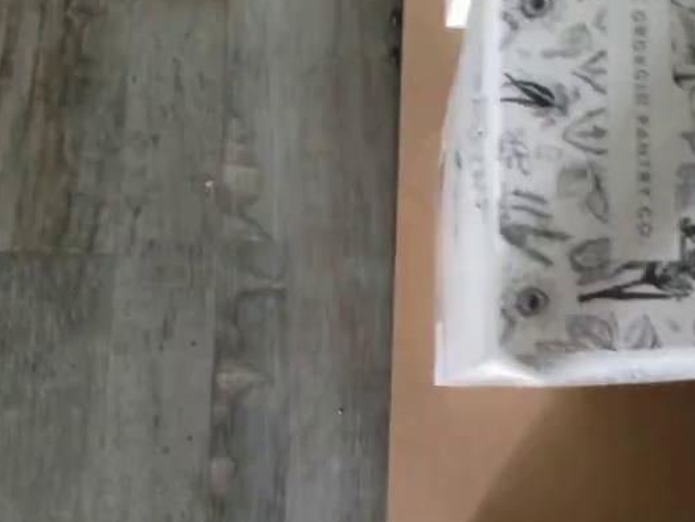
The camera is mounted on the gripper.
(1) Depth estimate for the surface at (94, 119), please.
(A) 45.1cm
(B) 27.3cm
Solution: (A) 45.1cm
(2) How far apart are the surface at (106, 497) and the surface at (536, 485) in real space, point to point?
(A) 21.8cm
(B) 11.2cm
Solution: (A) 21.8cm
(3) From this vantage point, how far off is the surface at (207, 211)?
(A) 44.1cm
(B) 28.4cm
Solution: (A) 44.1cm
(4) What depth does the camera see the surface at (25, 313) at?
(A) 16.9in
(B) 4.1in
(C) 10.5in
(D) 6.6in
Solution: (A) 16.9in
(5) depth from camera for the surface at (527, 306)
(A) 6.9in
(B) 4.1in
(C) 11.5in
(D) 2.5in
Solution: (A) 6.9in
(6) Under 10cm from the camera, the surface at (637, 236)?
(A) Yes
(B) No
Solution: (B) No
